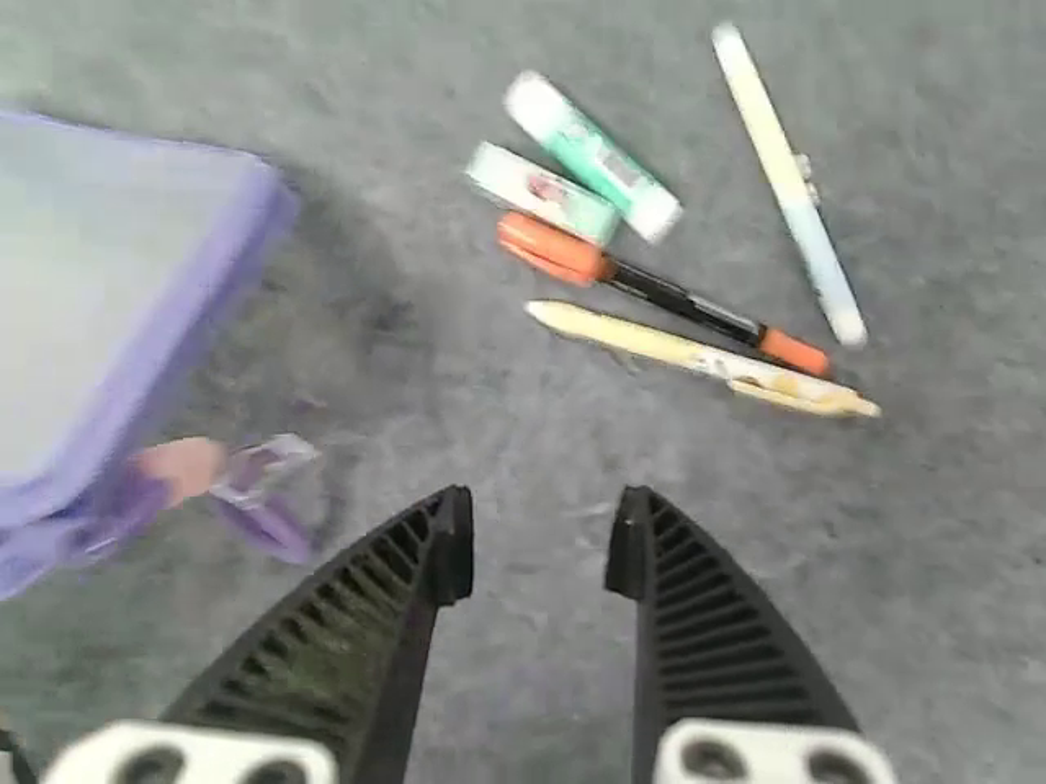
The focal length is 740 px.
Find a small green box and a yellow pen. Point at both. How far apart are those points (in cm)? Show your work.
Small green box: at (543, 193), depth ≈ 28.8 cm
Yellow pen: at (693, 358), depth ≈ 29.4 cm
Offset across the image ≈ 8.8 cm
Depth offset = 29.4 - 28.8 = 0.6 cm
Straight-line distance = sqrt(offset across the image^2 + depth offset^2) = sqrt(8.8^2 + 0.6^2) = 8.8 cm
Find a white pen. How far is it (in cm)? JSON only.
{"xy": [783, 180], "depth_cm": 30.1}
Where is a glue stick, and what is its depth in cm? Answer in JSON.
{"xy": [590, 155], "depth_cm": 28.8}
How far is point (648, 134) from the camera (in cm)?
31.0
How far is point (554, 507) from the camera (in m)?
0.290
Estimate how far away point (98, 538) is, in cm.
16.0
